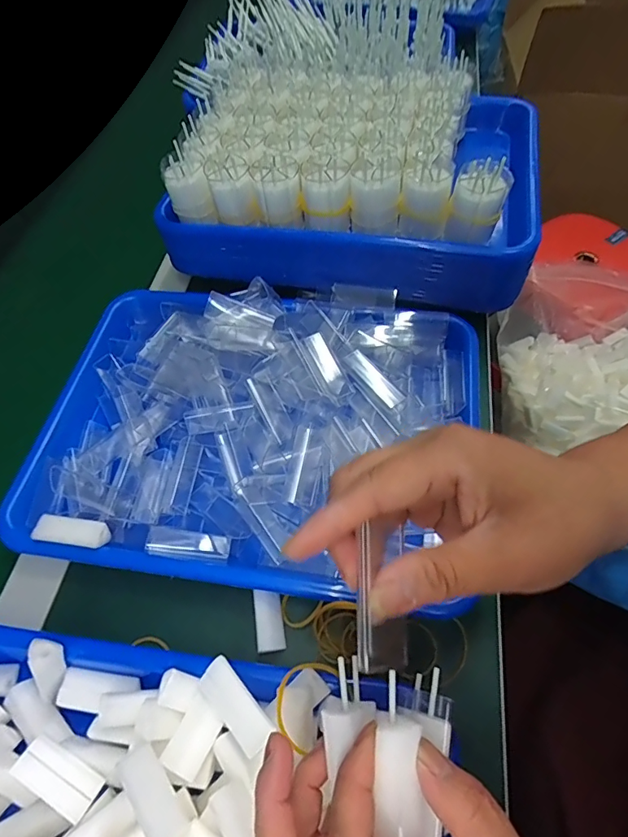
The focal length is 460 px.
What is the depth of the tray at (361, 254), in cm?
43.8
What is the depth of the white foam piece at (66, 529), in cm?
31.3
